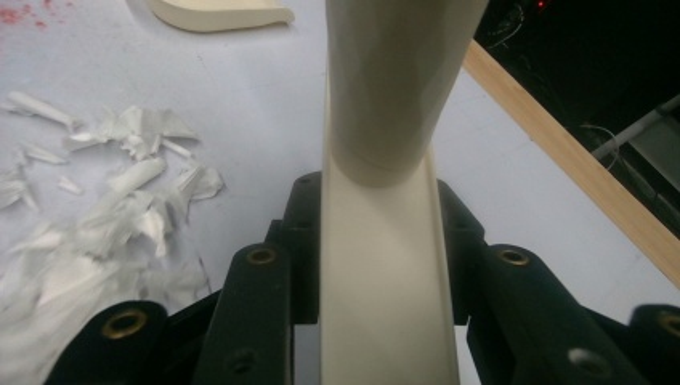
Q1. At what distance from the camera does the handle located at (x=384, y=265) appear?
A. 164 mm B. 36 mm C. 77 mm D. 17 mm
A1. C

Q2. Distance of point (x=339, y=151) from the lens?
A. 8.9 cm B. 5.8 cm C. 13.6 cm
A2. A

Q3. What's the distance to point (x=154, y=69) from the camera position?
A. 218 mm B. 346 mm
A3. A

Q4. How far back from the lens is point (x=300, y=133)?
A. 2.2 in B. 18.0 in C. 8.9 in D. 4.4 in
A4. C

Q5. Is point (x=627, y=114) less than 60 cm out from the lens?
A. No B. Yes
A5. A

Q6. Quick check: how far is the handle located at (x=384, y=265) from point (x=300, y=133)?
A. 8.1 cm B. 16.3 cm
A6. B

